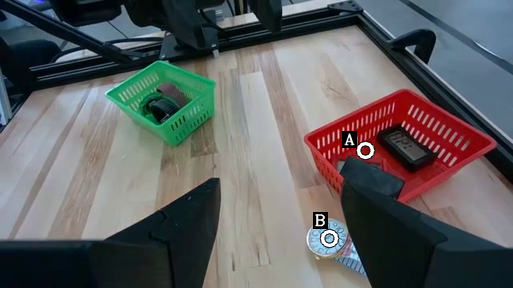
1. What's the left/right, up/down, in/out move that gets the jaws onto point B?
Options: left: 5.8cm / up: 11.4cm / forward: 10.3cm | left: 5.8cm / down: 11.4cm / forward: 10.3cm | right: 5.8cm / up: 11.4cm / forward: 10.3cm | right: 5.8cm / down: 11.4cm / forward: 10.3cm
right: 5.8cm / down: 11.4cm / forward: 10.3cm
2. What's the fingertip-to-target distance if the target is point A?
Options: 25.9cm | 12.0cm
25.9cm
